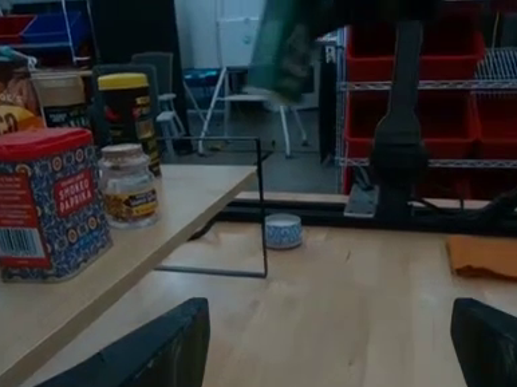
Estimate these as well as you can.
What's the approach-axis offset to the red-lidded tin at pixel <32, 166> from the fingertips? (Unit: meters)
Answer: approx. 0.139 m
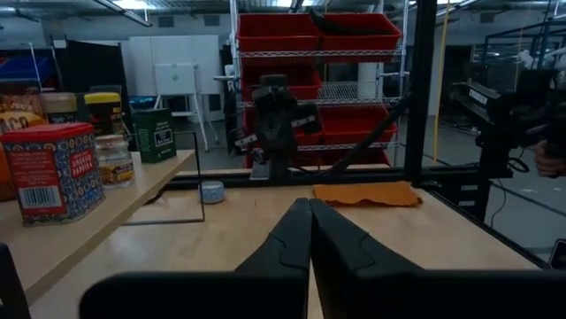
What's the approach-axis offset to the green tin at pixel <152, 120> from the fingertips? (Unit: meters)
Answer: approx. 0.333 m
